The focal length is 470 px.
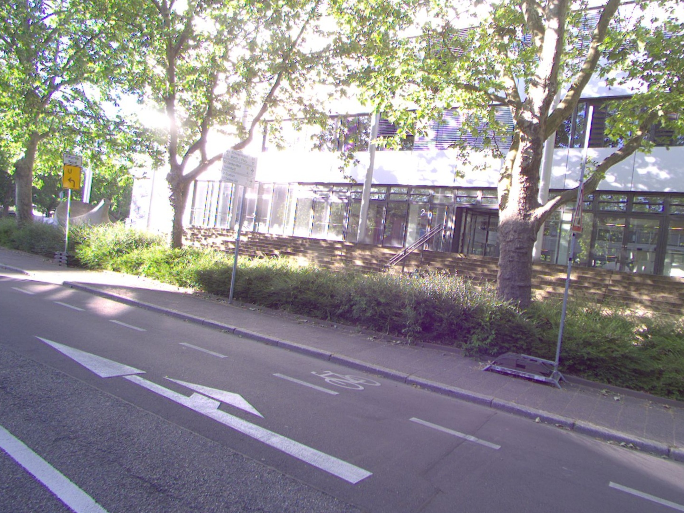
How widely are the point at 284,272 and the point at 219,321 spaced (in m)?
3.25

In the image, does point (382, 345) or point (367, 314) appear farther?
point (367, 314)

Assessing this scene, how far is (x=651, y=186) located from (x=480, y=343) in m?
14.2

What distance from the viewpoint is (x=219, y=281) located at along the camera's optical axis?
40.0 feet

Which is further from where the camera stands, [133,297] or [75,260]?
[75,260]

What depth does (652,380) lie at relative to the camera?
6734 mm

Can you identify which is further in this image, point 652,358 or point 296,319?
point 296,319

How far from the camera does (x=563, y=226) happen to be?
20.1 m

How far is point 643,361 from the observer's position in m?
7.10

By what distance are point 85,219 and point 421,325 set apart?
49.8ft

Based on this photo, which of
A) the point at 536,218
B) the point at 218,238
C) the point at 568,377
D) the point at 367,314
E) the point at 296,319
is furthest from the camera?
the point at 218,238

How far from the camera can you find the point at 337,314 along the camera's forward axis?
996 centimetres

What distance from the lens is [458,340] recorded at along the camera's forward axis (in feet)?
28.2

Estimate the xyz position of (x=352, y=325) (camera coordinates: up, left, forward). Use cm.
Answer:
(-138, -24, 976)

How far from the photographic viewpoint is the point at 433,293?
884 cm

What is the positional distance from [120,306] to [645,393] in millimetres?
9948

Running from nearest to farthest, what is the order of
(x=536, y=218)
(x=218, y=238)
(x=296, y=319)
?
(x=536, y=218) < (x=296, y=319) < (x=218, y=238)

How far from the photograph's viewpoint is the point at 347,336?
359 inches

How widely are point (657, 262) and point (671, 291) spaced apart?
509 cm

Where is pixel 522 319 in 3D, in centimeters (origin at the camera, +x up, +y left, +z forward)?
(-104, -312, 788)

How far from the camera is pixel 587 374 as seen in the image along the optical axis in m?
7.33

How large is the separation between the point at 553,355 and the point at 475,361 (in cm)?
127

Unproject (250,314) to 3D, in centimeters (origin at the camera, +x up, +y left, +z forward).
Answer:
(-124, 204, 1060)
